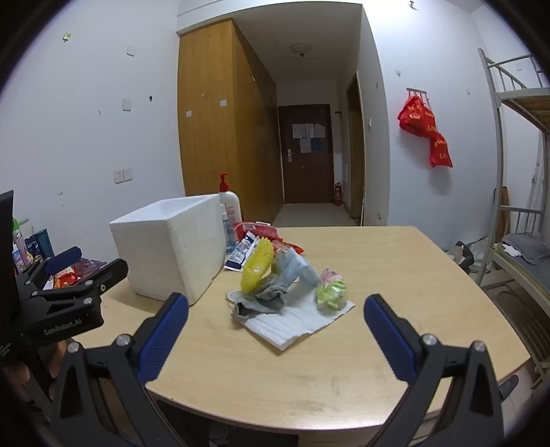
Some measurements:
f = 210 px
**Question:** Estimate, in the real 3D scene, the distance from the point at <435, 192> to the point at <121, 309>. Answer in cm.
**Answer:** roughly 207.0 cm

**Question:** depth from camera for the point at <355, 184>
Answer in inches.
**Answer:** roughly 115.6 in

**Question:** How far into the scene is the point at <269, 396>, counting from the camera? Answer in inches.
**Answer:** roughly 7.0 in

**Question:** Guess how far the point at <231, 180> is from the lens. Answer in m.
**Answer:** roughly 1.803 m

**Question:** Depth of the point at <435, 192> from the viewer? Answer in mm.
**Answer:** roughly 1410 mm

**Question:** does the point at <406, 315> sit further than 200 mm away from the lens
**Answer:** yes

